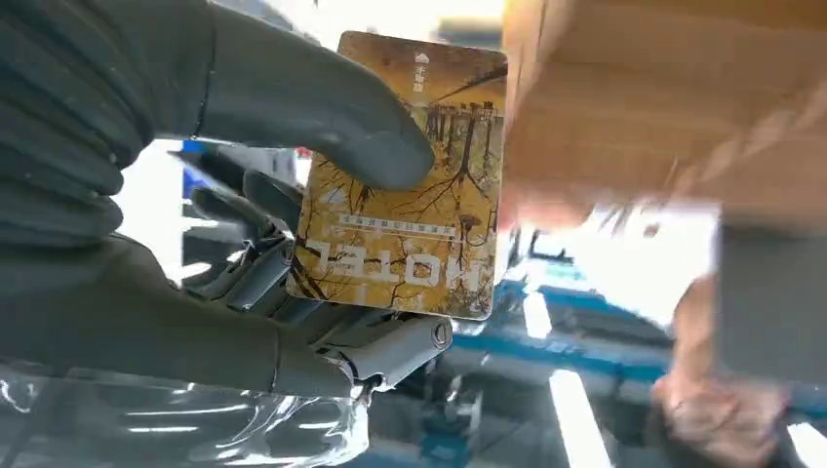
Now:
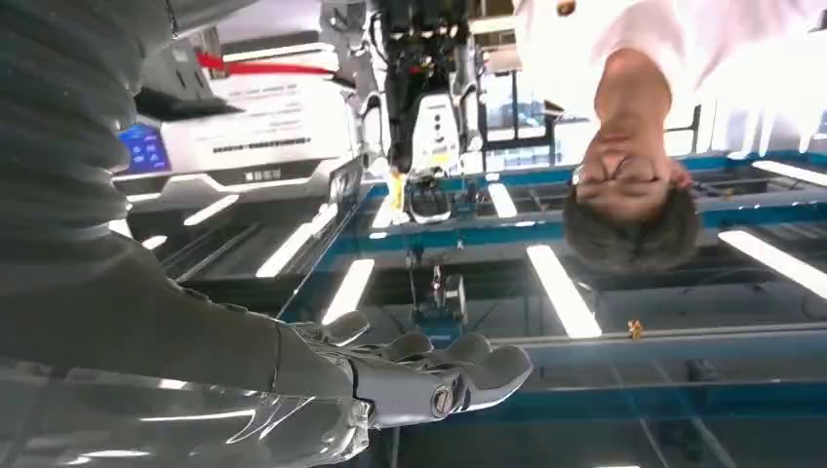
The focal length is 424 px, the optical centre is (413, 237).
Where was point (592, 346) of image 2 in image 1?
out of view
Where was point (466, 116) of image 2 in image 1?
[519, 240]
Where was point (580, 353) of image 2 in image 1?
out of view
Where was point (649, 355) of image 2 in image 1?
out of view
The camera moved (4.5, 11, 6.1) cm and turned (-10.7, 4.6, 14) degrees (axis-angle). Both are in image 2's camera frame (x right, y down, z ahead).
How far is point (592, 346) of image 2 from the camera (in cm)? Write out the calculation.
In image 1: out of view, so can't triangulate
Depth by eye ≈ 247.6 cm
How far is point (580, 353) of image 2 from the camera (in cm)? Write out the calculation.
In image 1: out of view, so can't triangulate
Depth by eye ≈ 249.4 cm
